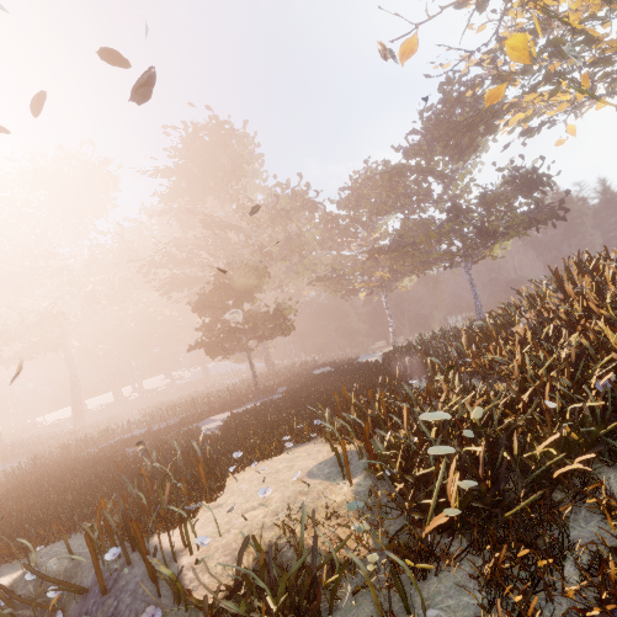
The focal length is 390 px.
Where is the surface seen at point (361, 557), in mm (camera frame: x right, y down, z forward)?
(780, 3655, 5693)

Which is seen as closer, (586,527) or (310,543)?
(586,527)

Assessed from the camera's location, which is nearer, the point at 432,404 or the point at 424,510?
the point at 424,510

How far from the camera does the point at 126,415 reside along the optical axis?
179 ft

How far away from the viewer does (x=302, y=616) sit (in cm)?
493

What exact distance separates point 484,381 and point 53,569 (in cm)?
1083

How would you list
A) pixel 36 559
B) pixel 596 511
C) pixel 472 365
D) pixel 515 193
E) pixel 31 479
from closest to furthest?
pixel 596 511, pixel 36 559, pixel 472 365, pixel 31 479, pixel 515 193

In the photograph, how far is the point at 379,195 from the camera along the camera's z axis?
43476 millimetres

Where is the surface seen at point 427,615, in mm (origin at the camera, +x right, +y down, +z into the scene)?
(1360, 3487, 4383)

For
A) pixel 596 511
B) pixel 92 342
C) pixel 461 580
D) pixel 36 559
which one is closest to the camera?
pixel 461 580

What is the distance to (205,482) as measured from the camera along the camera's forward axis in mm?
8230

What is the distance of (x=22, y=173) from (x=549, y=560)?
5807 centimetres

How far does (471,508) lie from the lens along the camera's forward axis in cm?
566

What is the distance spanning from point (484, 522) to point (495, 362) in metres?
6.74

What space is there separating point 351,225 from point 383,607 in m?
41.1

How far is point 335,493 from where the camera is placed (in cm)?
706

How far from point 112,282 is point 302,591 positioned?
5299 cm

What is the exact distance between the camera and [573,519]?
5.30 metres

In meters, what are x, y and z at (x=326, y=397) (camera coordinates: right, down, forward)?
(0.75, 3.58, 15.76)

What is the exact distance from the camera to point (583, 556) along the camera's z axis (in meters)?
4.54

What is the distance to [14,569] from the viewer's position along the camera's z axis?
7.84m

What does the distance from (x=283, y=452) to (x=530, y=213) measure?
30279mm

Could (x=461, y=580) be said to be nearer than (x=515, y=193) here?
Yes
